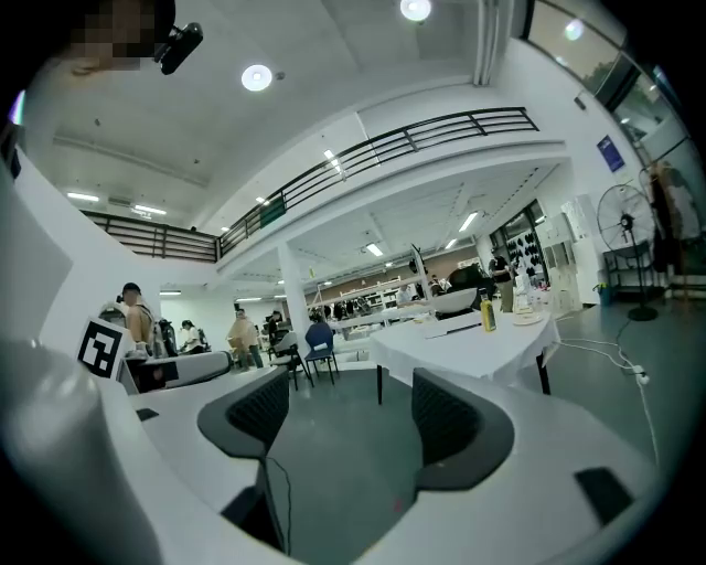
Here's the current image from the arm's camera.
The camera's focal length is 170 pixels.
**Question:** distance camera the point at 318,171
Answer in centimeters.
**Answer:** That's 303.8 cm.

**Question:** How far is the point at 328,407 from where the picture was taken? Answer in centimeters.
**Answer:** Around 165.2 cm.

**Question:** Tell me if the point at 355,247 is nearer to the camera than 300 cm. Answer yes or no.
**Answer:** no

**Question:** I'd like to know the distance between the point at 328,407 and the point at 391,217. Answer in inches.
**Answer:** That's roughly 146.0 in.

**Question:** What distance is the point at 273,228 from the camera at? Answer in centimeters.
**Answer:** Looks like 295.4 cm.

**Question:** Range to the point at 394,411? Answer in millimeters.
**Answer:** The point at 394,411 sits about 1363 mm away.

